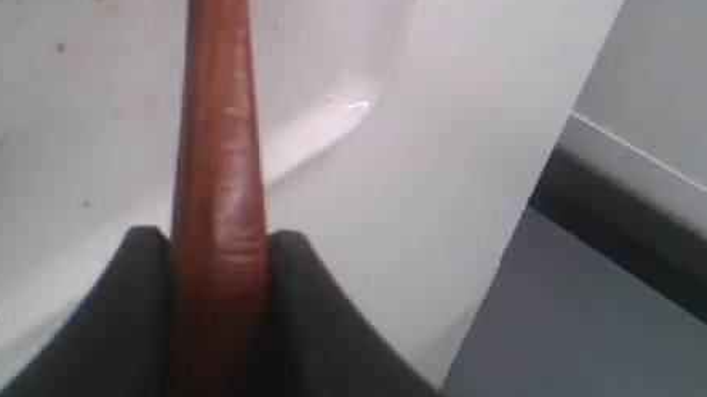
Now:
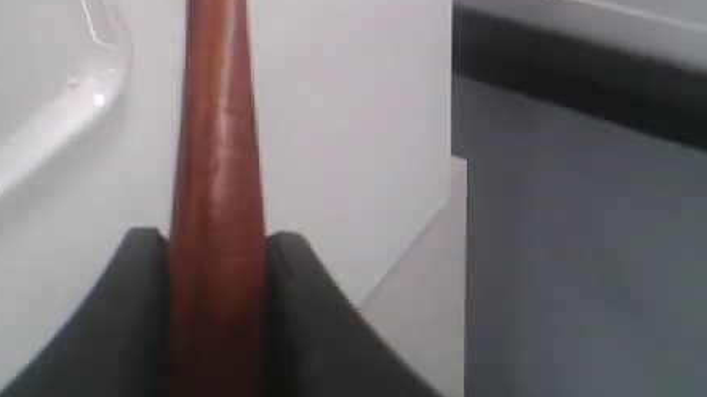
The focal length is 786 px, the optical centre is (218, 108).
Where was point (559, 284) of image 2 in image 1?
out of view
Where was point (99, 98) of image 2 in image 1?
[345, 124]
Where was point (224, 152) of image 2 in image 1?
moved
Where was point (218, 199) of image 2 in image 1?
moved
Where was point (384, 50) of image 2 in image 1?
[523, 152]
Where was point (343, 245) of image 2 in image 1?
[416, 328]
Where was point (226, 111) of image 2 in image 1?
moved
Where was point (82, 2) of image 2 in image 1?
[380, 26]
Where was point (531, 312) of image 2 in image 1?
out of view
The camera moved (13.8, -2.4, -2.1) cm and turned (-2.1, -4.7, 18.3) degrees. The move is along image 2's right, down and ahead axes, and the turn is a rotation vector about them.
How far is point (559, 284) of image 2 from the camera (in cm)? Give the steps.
Match in image 1: out of view, so can't triangulate
Estimated depth ≈ 110.5 cm
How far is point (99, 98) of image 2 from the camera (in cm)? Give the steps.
Match in image 1: (345, 124)
Lens distortion: small
Without the rotation = (345, 124) rotated by (2.1, 4.7, -18.3) degrees = (405, 44)
Shift in x = 405 - 99 = 306 px
Pixels from centre = 405 - 218 = 187 px
Depth = (focal length · move right - pixels from centre · move ahead) / shift = (786 · 13.8 - 187 · (-2.1)) / 306 = (10846.8 - (-392.7)) / 306 = 11239.5 / 306 = 36.7 cm
